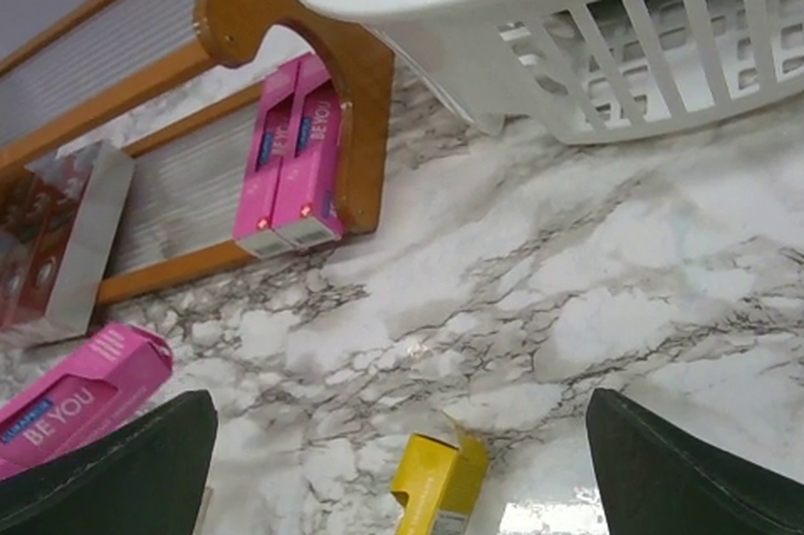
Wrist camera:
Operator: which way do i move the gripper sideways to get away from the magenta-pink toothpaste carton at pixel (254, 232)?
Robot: right
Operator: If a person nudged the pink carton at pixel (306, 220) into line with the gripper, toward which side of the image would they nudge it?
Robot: right
